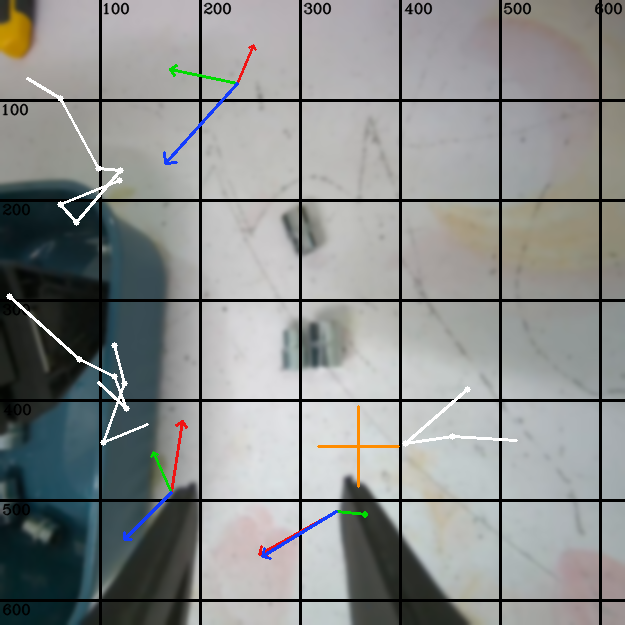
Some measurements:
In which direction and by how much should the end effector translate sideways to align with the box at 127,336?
left: 79 millimetres
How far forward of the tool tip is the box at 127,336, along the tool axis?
107 millimetres
